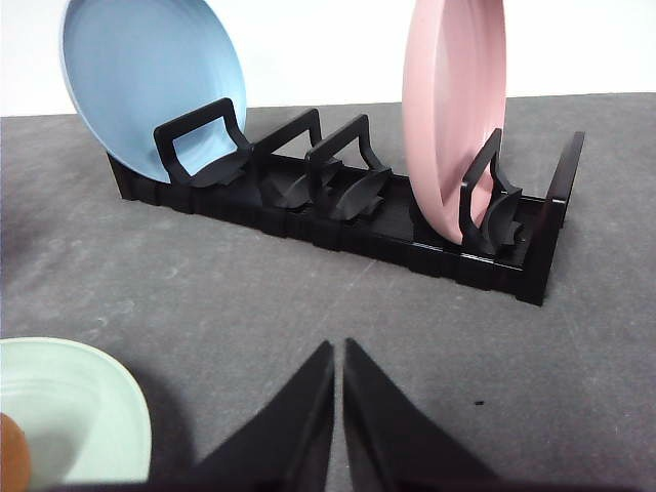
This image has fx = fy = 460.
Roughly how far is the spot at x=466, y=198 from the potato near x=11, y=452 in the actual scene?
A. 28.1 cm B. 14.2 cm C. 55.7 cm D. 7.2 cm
A. 28.1 cm

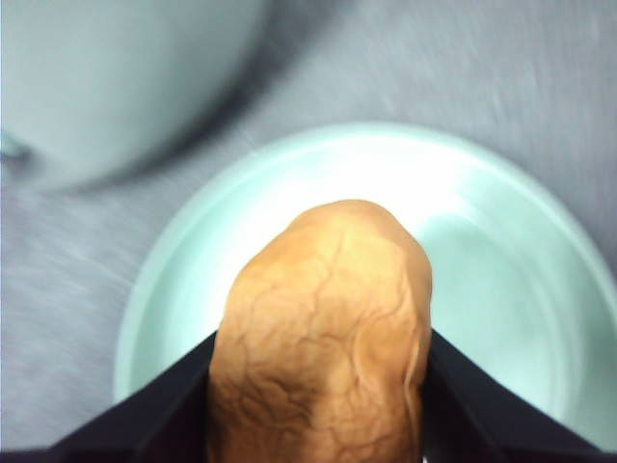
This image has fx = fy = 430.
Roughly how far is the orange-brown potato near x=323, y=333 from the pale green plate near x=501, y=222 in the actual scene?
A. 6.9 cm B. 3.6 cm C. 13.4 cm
C. 13.4 cm

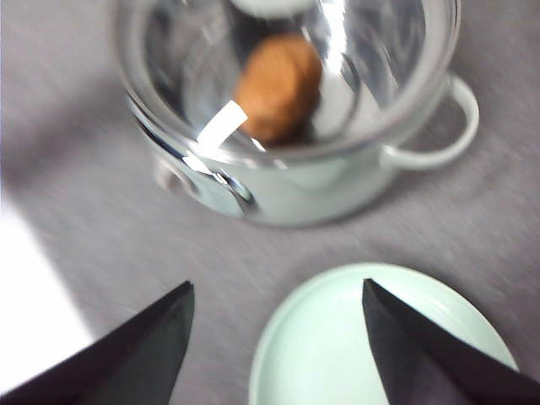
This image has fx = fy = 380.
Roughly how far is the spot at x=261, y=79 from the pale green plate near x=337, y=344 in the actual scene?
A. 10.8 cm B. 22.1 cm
B. 22.1 cm

